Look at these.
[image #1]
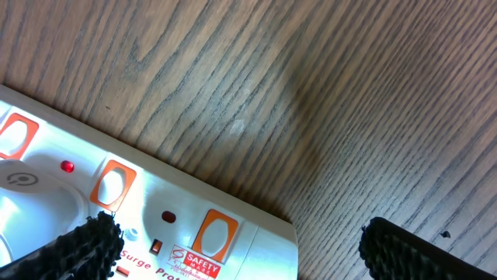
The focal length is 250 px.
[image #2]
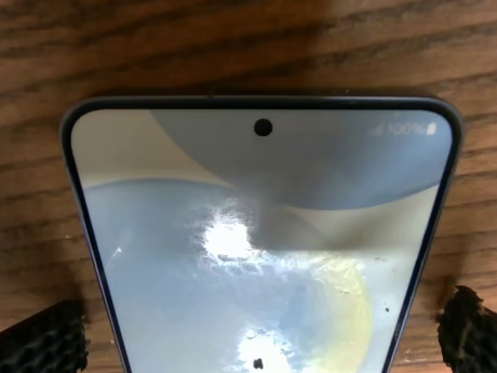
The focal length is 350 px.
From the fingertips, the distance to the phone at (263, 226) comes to 1.3 inches.
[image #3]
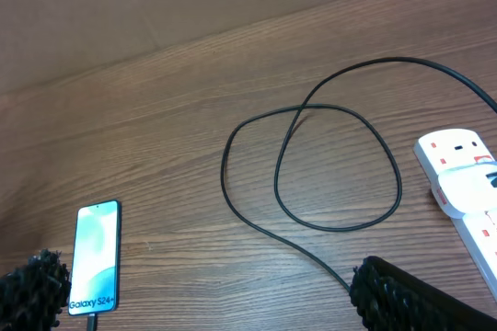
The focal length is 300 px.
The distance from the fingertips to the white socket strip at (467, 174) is 13.1 inches.
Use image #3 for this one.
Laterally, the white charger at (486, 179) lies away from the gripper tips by 10.5 inches to the right.
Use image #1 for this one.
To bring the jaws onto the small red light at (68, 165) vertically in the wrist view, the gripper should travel 0.4 inches up.
